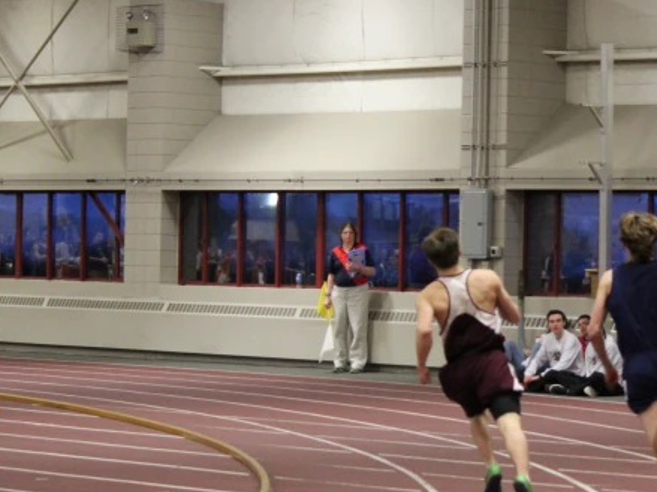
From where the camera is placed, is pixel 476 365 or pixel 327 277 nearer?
pixel 476 365

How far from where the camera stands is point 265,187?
26.6 meters

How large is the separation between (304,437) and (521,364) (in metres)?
5.82

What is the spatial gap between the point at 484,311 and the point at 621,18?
13904 mm

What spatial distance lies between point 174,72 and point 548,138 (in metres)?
6.52

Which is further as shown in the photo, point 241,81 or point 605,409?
point 241,81

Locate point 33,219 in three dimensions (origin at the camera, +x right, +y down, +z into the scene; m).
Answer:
(-4.96, -0.45, 30.48)

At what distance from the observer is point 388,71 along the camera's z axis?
26.0m

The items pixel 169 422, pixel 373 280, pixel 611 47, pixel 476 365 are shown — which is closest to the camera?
pixel 476 365

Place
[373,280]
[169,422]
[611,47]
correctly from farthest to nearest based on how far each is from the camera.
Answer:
[373,280] > [611,47] > [169,422]

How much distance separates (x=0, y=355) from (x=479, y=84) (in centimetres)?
940

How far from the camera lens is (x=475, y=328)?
10.6 meters

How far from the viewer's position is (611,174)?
74.5ft

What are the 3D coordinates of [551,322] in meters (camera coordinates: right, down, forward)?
(2.61, 0.89, 20.83)

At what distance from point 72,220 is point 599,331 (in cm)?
2005

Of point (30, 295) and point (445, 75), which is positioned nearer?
point (445, 75)

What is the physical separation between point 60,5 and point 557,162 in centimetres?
1027

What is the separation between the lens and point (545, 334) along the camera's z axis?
73.0 ft

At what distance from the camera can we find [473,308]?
10589 millimetres

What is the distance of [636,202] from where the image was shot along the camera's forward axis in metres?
23.6

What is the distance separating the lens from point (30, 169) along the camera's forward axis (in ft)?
97.3

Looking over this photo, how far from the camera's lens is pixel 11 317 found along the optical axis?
29954mm

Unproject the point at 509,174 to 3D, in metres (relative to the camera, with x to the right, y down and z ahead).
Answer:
(2.42, -0.96, 23.82)
